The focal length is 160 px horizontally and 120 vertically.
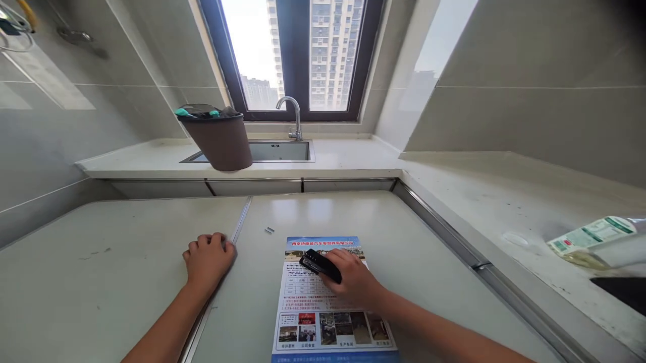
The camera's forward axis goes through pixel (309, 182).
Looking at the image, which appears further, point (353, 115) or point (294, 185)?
point (353, 115)

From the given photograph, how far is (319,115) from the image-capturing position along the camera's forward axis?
1075 millimetres

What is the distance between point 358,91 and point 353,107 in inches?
4.26

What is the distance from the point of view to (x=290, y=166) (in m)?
0.685

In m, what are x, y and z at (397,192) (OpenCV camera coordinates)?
(0.399, 0.063, 0.714)

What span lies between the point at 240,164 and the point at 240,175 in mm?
62

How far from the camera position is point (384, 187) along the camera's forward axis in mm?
742

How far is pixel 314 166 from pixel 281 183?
0.179 meters

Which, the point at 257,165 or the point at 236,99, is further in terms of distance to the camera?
the point at 236,99

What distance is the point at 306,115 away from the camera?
3.441 ft

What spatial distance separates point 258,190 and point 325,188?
0.309m

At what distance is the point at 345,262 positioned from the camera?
33.6cm

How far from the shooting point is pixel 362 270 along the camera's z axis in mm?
327

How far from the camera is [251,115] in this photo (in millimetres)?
1033

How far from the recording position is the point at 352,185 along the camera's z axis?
28.51 inches

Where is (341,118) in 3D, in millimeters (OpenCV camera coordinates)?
(215, -571, 1060)

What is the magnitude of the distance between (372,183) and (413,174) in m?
0.171

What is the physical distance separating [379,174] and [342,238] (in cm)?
39.3

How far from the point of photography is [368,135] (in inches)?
41.72

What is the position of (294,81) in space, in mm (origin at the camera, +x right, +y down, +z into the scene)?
(-91, -798, 938)
